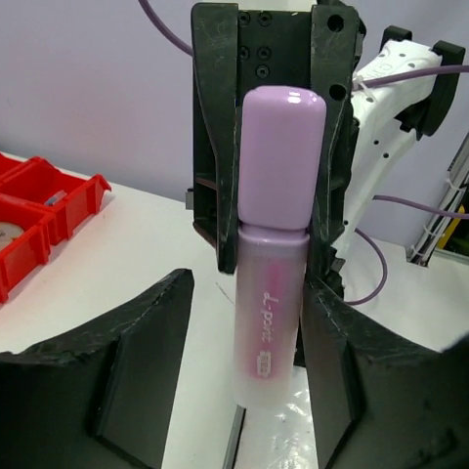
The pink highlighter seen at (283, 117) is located 7 cm from the end effector's fingertips.
